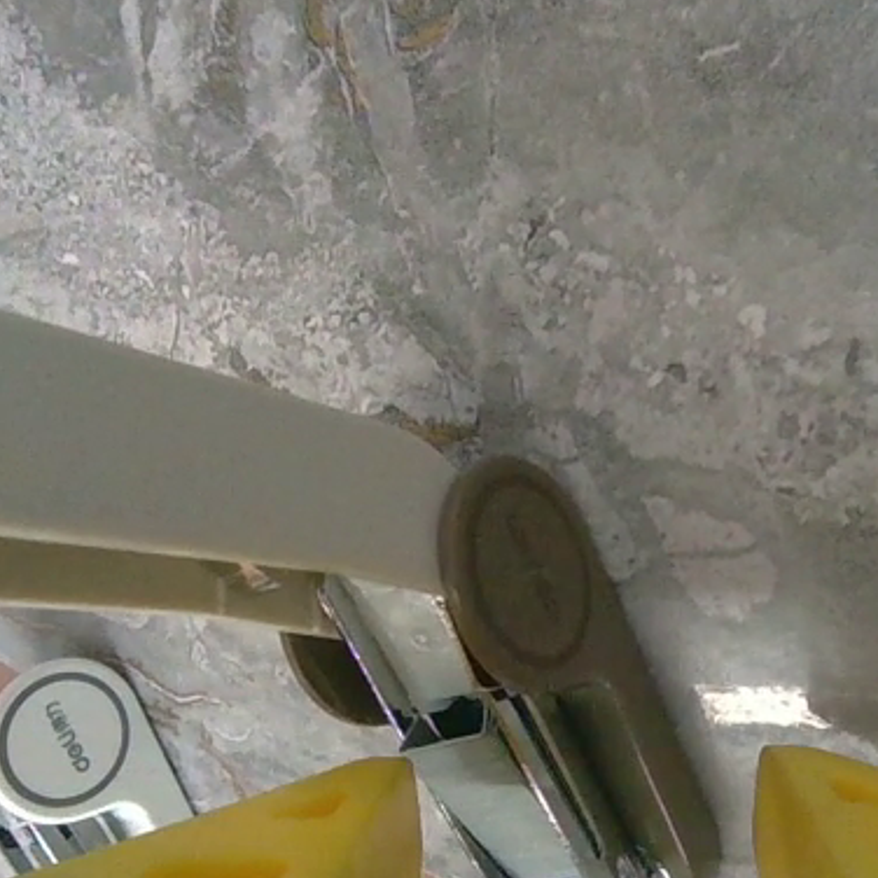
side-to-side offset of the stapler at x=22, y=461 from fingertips 3.6 centimeters left.
